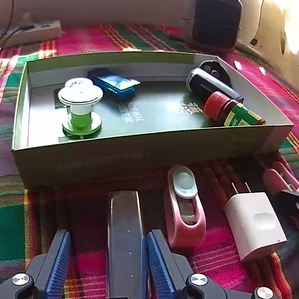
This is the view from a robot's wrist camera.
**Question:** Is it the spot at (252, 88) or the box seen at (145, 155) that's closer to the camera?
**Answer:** The box seen at (145, 155)

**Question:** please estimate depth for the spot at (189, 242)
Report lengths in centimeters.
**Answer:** 11.7 cm

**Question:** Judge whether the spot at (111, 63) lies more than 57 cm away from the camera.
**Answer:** No

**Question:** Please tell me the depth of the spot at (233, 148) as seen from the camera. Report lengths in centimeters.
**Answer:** 18.2 cm

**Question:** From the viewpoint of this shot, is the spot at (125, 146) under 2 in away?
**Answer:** No

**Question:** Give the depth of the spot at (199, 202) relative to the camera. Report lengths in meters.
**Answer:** 0.128 m

